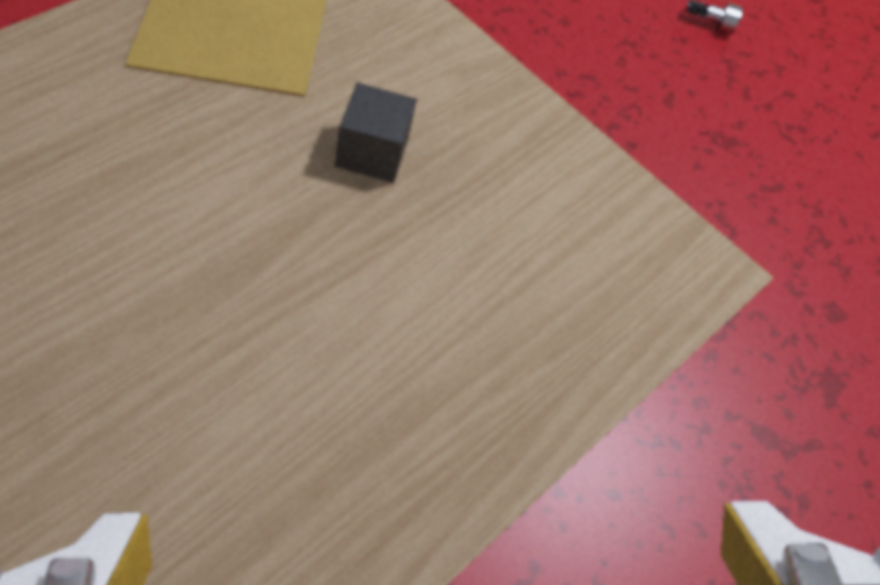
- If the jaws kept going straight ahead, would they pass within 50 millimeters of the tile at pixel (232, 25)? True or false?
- false
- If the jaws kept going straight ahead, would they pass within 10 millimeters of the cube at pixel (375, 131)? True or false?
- false
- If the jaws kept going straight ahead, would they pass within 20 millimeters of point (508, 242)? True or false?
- false
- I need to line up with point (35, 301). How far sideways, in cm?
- 17.1 centimeters to the left
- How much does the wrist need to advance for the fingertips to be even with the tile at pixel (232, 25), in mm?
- 402 millimeters
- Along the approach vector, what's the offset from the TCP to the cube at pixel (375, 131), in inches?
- 12.4 inches
